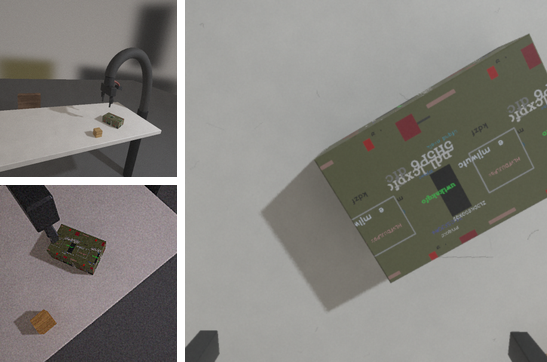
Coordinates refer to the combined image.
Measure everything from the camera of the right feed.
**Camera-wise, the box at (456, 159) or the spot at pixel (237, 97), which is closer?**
the box at (456, 159)

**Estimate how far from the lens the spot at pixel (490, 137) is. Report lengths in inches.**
around 7.6 in

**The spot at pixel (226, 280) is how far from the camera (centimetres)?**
around 25.7 cm

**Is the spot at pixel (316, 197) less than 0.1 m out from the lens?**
nope

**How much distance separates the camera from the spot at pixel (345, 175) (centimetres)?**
around 19.5 cm

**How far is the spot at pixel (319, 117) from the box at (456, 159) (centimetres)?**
around 9.4 cm

